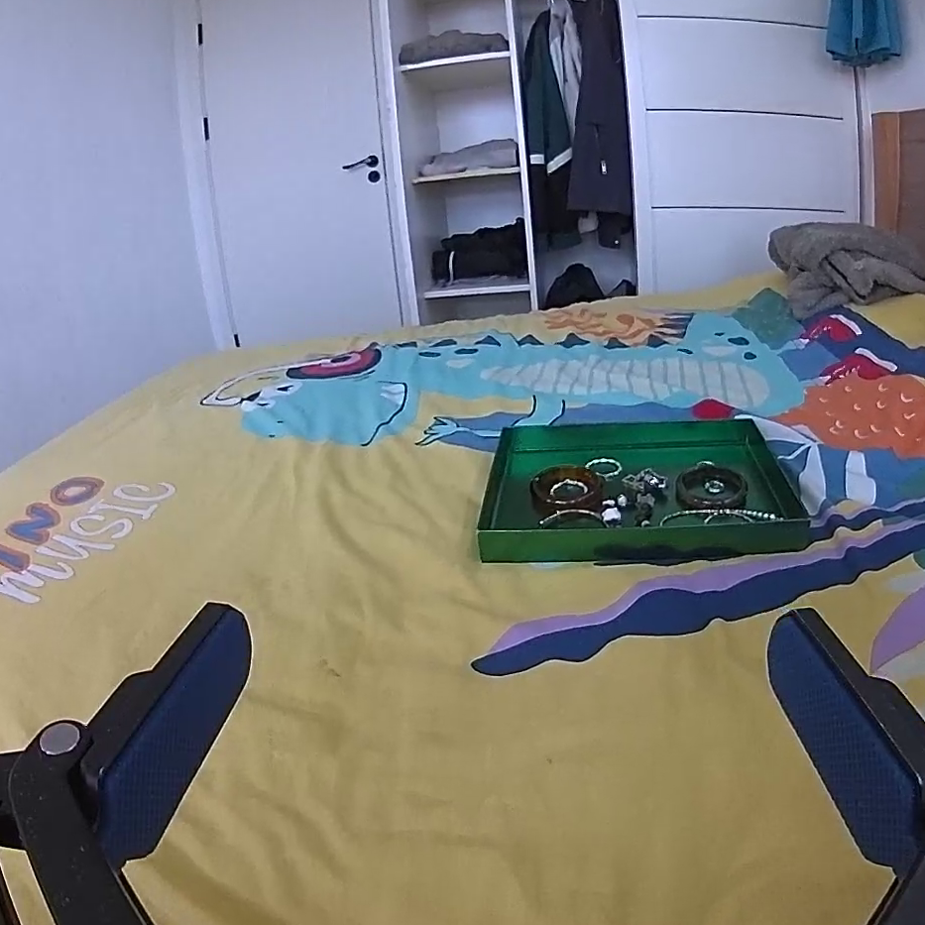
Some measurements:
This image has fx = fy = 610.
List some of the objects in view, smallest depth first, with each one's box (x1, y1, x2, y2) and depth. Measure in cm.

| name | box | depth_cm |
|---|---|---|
| green tray | [477, 419, 810, 563] | 52.7 |
| grey blanket | [399, 29, 508, 65] | 164.2 |
| dark hanging jacket | [520, 12, 580, 248] | 175.4 |

